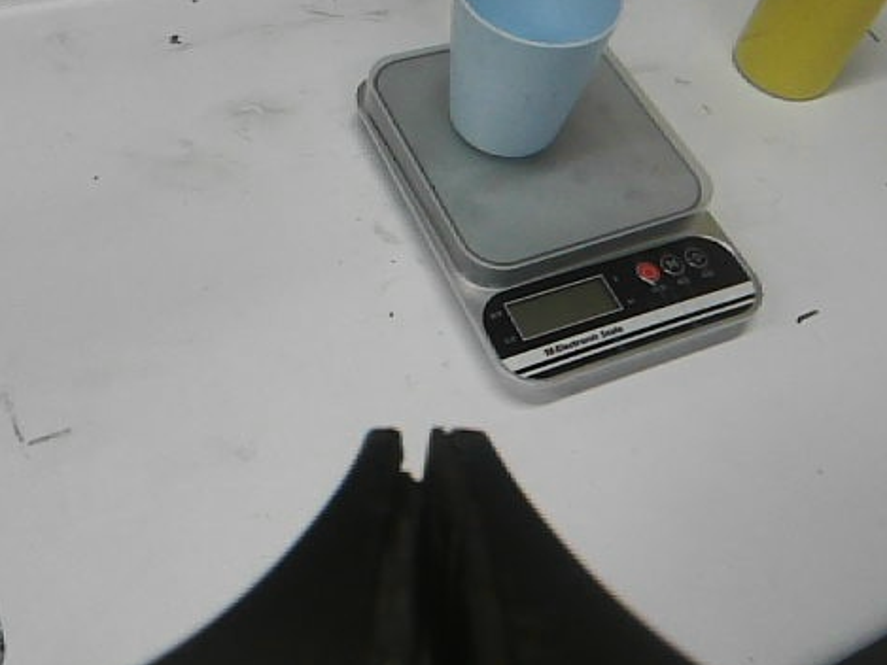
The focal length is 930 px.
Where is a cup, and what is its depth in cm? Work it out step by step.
Location: (538, 4)
Opposite edges: (453, 12), (590, 77)
Span in pixels = sqrt((590 - 453)^2 + (77 - 12)^2) = 152 px
True span ≈ 6.8 cm
Depth = focal length * true span / span in pixels = 930 * 6.8 / 152 = 41.6 cm
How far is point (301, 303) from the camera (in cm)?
43.9
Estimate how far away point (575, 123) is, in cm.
48.2
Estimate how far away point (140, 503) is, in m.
0.373
